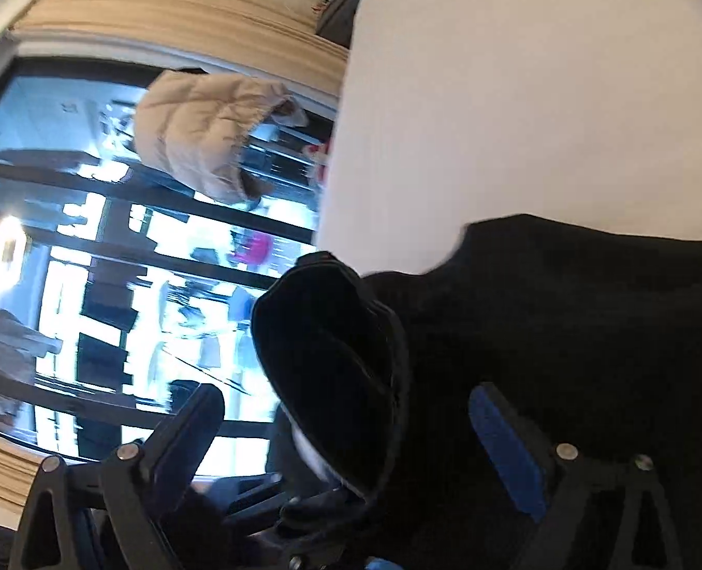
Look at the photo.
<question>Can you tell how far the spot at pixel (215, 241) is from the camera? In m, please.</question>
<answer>2.64</answer>
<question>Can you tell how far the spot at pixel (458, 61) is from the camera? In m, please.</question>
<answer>0.27</answer>
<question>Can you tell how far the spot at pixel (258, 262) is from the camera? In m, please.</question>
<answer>2.33</answer>
